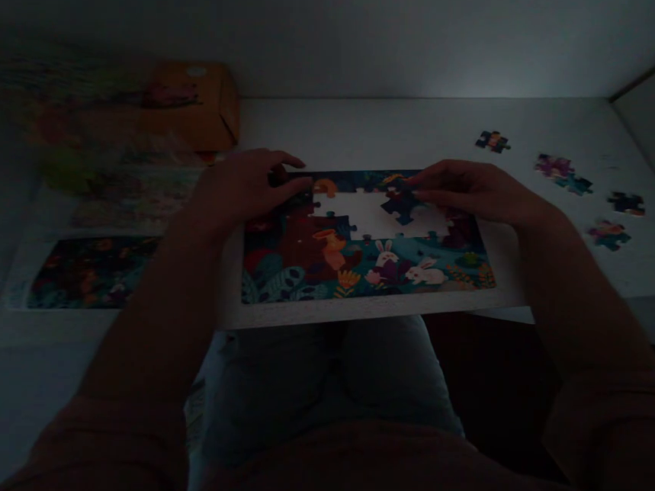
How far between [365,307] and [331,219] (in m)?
0.152

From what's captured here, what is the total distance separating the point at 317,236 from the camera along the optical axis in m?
0.304

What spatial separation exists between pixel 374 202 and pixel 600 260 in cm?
32.8

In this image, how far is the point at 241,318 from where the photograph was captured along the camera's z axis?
280mm

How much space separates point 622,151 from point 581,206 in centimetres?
16.5

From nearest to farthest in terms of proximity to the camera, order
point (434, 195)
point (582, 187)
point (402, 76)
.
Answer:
point (434, 195)
point (582, 187)
point (402, 76)

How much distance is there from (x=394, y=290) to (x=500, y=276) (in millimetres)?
139

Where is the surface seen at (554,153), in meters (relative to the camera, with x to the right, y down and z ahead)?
(0.359, -0.193, 0.337)

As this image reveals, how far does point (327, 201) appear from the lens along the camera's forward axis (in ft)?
1.048

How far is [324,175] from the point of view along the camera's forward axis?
33.2cm

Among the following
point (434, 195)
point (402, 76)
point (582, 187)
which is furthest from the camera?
point (402, 76)

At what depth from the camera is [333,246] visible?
300mm

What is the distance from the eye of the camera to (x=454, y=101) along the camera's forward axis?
1.208ft

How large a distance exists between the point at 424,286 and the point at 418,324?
0.633 feet

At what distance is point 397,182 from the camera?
32.5 cm

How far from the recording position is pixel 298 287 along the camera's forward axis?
0.285m

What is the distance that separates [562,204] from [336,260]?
0.347 meters

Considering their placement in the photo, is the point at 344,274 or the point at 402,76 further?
the point at 402,76

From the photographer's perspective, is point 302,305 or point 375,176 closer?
point 302,305

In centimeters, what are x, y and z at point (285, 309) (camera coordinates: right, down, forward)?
(-4.8, 9.9, 28.2)

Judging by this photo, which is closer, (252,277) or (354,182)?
(252,277)

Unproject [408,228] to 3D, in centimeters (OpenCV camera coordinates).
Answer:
(10.8, -3.0, 30.3)

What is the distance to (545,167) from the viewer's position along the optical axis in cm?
33.0
